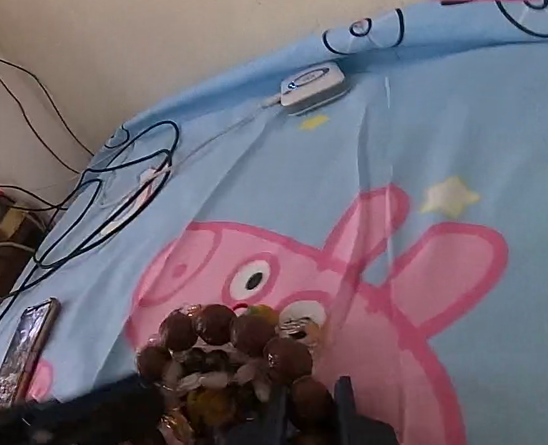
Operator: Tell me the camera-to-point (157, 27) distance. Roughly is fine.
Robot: It's roughly 43 cm from the lens.
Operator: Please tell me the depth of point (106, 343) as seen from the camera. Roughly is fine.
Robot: The camera is 22 cm from point (106, 343).
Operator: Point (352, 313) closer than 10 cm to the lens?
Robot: no
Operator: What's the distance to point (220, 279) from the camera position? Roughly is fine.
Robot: Approximately 20 cm.
